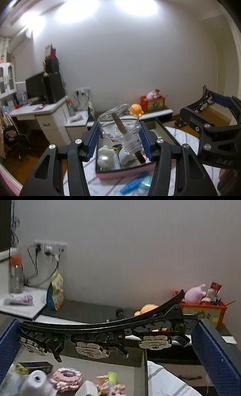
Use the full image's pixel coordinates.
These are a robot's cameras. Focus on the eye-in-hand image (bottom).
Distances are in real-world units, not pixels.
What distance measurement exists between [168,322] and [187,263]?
131.6cm

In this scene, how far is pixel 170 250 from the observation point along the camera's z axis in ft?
4.313

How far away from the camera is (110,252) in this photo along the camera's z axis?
4.412 feet

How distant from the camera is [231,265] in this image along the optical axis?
132.1cm

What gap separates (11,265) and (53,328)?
4.511ft

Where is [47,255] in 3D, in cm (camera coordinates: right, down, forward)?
(-49.1, -28.0, 136.2)

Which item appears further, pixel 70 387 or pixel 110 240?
pixel 110 240

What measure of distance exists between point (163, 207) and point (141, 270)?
42.4 centimetres

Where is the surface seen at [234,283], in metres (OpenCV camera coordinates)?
(0.811, -0.070, 1.367)

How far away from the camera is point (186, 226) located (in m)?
1.252

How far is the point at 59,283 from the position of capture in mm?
1330

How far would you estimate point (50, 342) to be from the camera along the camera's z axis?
10.5 centimetres

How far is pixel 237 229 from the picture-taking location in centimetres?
123.3

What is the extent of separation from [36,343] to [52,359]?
1.192ft

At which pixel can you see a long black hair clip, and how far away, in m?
(106,330), 0.106 m

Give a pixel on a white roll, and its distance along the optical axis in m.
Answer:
[37, 386], 0.297 m

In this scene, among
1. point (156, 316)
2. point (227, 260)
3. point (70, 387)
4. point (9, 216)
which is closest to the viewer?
point (156, 316)

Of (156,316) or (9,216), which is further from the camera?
(9,216)

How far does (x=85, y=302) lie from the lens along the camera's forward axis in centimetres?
147.6
